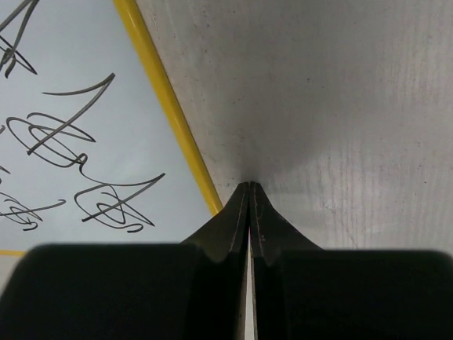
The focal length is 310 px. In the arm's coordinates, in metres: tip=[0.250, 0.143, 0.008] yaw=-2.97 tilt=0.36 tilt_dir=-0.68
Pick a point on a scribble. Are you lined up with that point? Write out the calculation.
Scribble: pixel (11, 53)
Spot straight below the gripper: (248, 191)
Error right in the image ≈ -0.090 m
Error up in the image ≈ 0.065 m
Image right, in the arm's axes = (cos(yaw), sin(yaw)) = (cos(-2.97), sin(-2.97)) = (-0.985, -0.171)
Image up, in the arm's axes = (-sin(yaw), cos(yaw)) = (0.171, -0.985)
Move = error right × image right + error up × image up = -0.090 × (-0.985, -0.171) + 0.065 × (0.171, -0.985) = (0.100, -0.049) m
Target = tip + move = (0.250, 0.143) + (0.100, -0.049) = (0.350, 0.094) m
Distance to move = √(0.100² + (-0.049)²) = 0.111 m
Lined up (within 0.02 m)? 0.111 ≥ 0.02, so no
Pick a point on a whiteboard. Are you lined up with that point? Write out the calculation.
Whiteboard: pixel (95, 170)
Spot straight below the gripper: (248, 191)
Error right in the image ≈ -0.077 m
Error up in the image ≈ 0.007 m
Image right, in the arm's axes = (cos(yaw), sin(yaw)) = (cos(-2.97), sin(-2.97)) = (-0.985, -0.171)
Image up, in the arm's axes = (-sin(yaw), cos(yaw)) = (0.171, -0.985)
Move = error right × image right + error up × image up = -0.077 × (-0.985, -0.171) + 0.007 × (0.171, -0.985) = (0.077, 0.006) m
Target = tip + move = (0.250, 0.143) + (0.077, 0.006) = (0.327, 0.149) m
Distance to move = √(0.077² + 0.006²) = 0.077 m
Lined up (within 0.02 m)? 0.077 ≥ 0.02, so no
